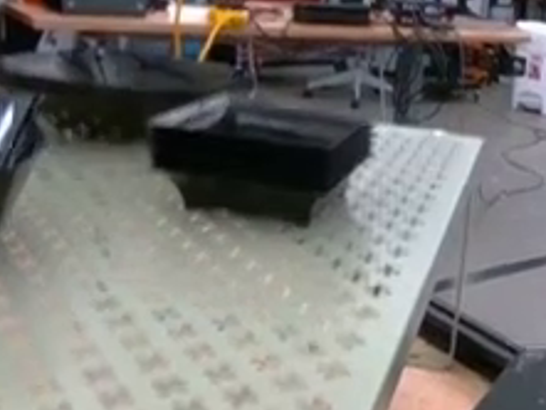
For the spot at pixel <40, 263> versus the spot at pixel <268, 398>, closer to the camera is the spot at pixel <268, 398>.
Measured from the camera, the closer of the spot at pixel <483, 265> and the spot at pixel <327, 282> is the spot at pixel <327, 282>.
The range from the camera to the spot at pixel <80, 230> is 266mm.
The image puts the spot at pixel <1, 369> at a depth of 183mm.
